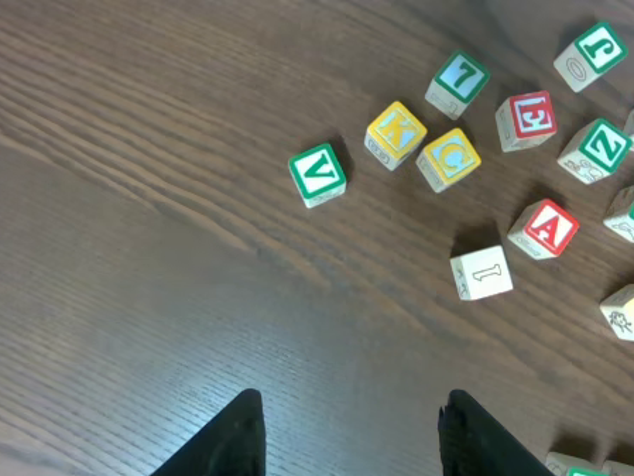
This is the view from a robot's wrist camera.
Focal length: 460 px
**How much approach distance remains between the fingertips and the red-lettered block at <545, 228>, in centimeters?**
21.1 cm

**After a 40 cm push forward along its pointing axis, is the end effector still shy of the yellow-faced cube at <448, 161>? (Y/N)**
N

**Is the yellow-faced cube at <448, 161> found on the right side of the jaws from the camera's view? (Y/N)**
Y

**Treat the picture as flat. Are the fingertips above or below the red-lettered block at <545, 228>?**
below

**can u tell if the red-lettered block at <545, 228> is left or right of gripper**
right

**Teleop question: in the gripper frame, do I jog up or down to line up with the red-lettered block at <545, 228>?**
down

